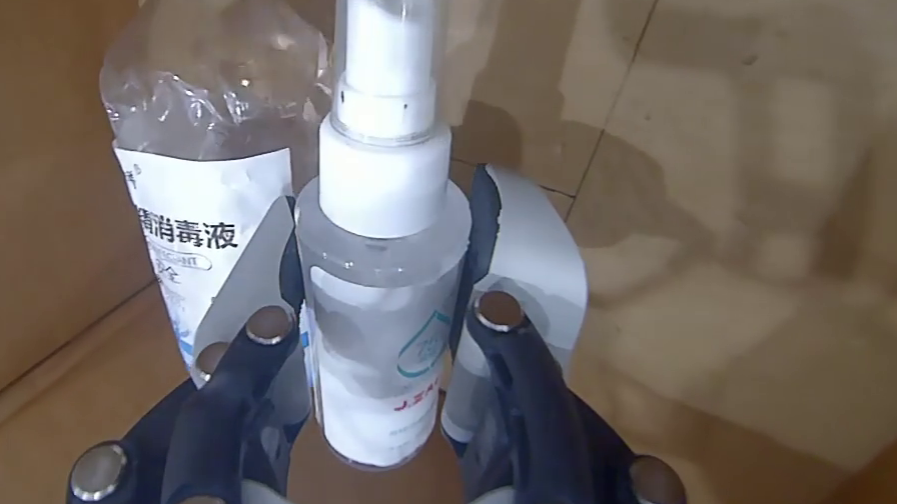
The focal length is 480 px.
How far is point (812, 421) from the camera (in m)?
0.136
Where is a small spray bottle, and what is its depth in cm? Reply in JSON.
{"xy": [381, 221], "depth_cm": 8.9}
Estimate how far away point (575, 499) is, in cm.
6.1
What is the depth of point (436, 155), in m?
0.085
